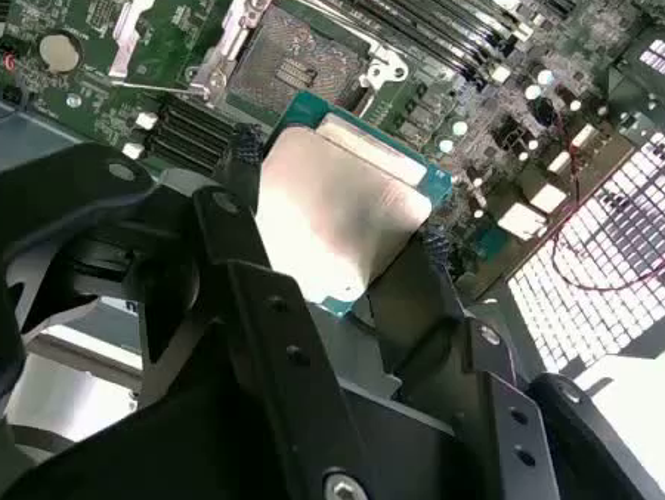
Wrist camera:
**Can you tell how far the cpu cover at pixel column 133, row 36 is from the camera, in cm?**
25 cm

**Tell me the distance from the viewpoint to the spot at pixel column 303, row 268. In cm, please.**
15 cm

**Check whether the distance from the camera to the spot at pixel column 454, row 320 exceeds 18 cm. Return a boolean.**
false

**How far is the spot at pixel column 432, row 52 located from the spot at pixel column 454, row 320, in cm?**
22 cm

